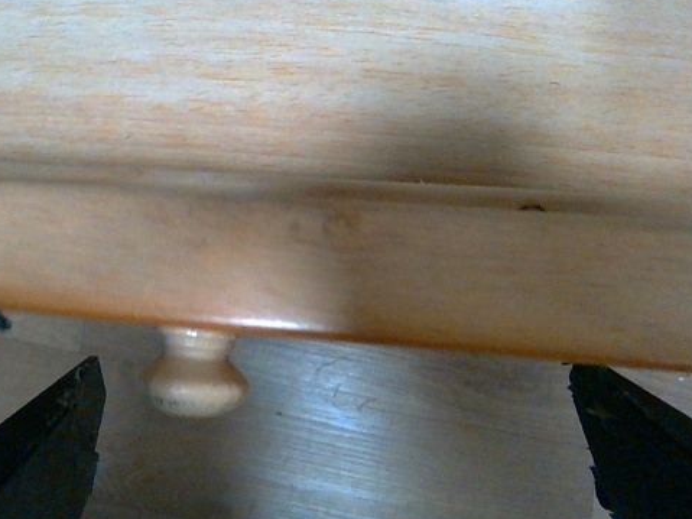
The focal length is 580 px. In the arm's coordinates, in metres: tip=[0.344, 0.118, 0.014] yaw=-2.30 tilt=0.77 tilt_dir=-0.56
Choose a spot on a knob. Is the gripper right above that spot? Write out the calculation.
Knob: at (197, 370)
Spot straight below the gripper: (327, 370)
Offset right in the image ≈ -0.026 m
Offset up in the image ≈ -0.001 m
Image right, in the arm's axes = (cos(yaw), sin(yaw)) = (cos(-2.30), sin(-2.30)) = (-0.666, -0.746)
Image up, in the arm's axes = (-sin(yaw), cos(yaw)) = (0.746, -0.666)
Move = offset right · image right + offset up · image up = -0.026 · (-0.666, -0.746) + (-0.001) · (0.746, -0.666) = (0.017, 0.020) m
Goal = tip + move = (0.344, 0.118) + (0.017, 0.020) = (0.361, 0.138) m
Distance to move = √(0.017² + 0.020²) = 0.026 m
Lined up (within 0.02 m)? 0.026 ≥ 0.02, so no
